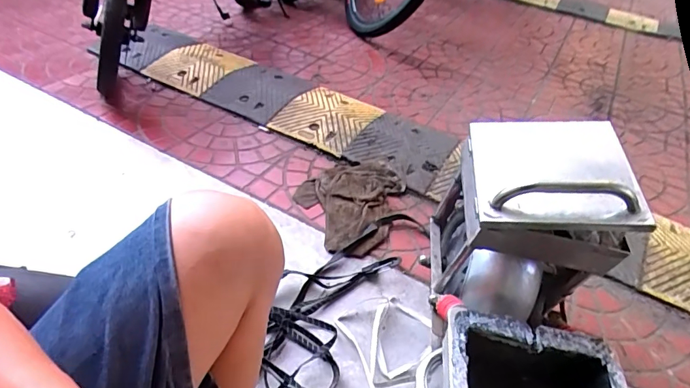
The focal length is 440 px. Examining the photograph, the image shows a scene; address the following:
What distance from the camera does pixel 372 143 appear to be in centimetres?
120.4

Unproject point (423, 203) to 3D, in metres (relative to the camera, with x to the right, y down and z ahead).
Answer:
(0.195, 0.023, 1.079)

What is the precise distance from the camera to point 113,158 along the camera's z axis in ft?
3.873

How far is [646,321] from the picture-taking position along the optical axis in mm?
889

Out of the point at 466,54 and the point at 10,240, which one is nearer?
the point at 10,240

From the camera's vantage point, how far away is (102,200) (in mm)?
1248

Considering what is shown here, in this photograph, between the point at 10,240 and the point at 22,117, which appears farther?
the point at 10,240

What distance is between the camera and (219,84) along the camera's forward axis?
1312 mm

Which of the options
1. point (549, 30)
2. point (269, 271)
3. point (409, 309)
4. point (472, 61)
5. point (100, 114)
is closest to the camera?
point (269, 271)

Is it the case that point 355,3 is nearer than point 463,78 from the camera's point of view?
No

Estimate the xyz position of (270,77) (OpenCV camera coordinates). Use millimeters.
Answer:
(-245, -383, 1431)

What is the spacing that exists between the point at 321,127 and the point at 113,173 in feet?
1.918

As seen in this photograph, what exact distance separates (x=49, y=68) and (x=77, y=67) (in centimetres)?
7.8

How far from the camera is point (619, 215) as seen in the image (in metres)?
0.521

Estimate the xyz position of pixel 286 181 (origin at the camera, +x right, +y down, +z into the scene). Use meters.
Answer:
(-0.143, -0.031, 1.066)

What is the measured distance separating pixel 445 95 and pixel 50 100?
1233mm

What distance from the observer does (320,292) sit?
855mm

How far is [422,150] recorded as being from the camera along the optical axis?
3.935 feet

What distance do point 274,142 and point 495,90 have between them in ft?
2.907

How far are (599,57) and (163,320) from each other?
7.224 ft

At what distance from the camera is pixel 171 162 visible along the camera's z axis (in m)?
1.085

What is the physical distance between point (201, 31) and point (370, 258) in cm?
124.1

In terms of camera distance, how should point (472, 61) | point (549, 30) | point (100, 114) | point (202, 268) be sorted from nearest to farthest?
point (202, 268), point (100, 114), point (472, 61), point (549, 30)
